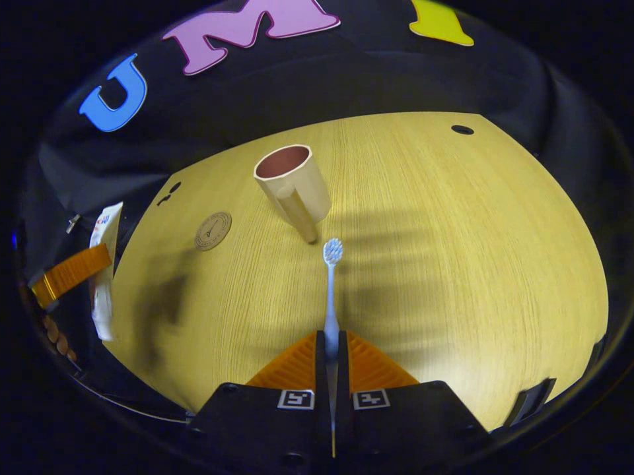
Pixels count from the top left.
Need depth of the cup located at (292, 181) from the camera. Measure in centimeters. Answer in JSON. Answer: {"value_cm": 23.7}
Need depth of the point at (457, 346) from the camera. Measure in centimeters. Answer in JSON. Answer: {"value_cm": 15.0}
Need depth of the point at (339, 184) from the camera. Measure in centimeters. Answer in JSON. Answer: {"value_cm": 33.7}
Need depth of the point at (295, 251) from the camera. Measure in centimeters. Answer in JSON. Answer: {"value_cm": 28.3}
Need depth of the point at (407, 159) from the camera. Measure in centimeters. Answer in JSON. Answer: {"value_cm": 32.8}
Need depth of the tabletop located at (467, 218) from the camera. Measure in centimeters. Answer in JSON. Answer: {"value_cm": 22.9}
